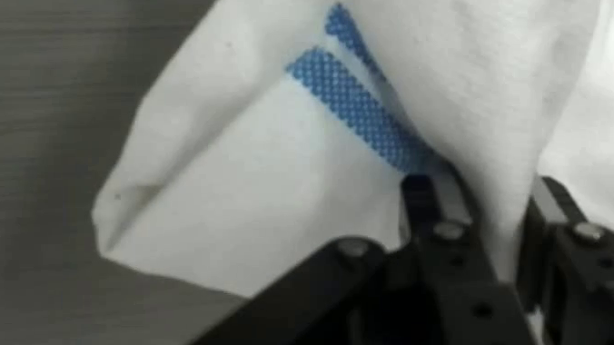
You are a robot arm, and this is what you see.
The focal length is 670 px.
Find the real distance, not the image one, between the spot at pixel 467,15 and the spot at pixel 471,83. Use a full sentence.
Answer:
The Euclidean distance from the spot at pixel 467,15 to the spot at pixel 471,83 measures 14 millimetres.
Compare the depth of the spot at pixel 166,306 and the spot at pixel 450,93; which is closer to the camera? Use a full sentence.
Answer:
Comparing the spot at pixel 166,306 with the spot at pixel 450,93, the nearer to the camera is the spot at pixel 450,93.
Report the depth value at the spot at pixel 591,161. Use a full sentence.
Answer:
The spot at pixel 591,161 sits 169 millimetres from the camera.
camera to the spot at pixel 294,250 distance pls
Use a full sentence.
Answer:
In this image, the depth of the spot at pixel 294,250 is roughly 176 millimetres.
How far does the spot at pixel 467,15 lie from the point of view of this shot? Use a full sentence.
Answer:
The distance between the lens and the spot at pixel 467,15 is 137 millimetres.
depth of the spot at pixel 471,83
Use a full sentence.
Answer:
The range from the camera to the spot at pixel 471,83 is 140 millimetres.
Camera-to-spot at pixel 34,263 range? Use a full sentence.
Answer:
In camera coordinates, the spot at pixel 34,263 has a depth of 217 millimetres.
